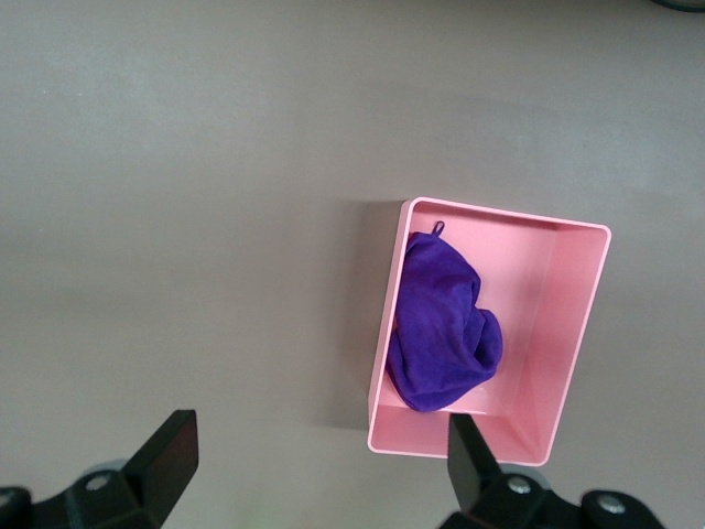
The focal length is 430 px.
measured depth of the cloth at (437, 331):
57.3 cm.
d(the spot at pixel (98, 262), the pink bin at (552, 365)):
61.9 cm.
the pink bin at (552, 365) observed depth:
57.0 cm.
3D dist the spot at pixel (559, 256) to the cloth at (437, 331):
19.8 cm.
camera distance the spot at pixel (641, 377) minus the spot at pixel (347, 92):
11.8 cm.
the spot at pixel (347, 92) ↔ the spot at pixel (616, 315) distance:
50.1 cm.
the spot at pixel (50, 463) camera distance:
61.9 cm.
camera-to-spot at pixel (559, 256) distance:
58.5 cm.
